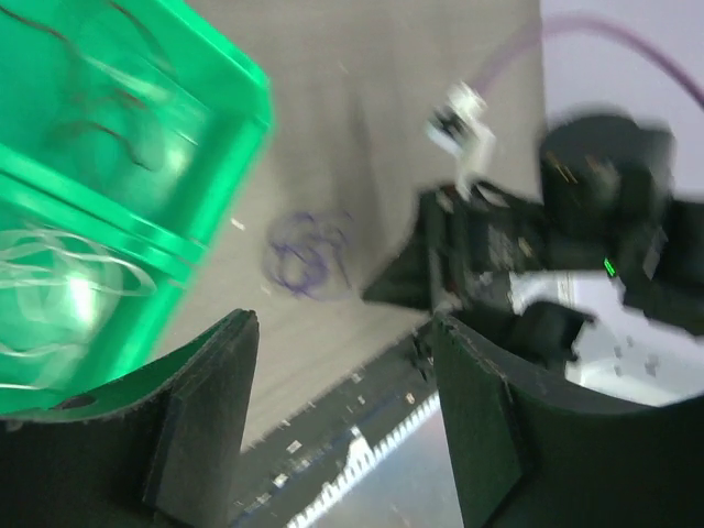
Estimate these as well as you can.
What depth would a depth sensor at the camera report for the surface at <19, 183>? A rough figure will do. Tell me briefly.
I'd estimate 19 cm.

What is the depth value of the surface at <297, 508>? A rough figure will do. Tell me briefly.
I'd estimate 43 cm.

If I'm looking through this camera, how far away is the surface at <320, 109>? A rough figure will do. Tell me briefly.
The camera is 38 cm from the surface at <320, 109>.

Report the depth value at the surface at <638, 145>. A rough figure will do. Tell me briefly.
Estimated at 23 cm.

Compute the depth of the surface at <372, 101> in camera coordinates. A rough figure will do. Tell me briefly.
The surface at <372, 101> sits about 42 cm away.

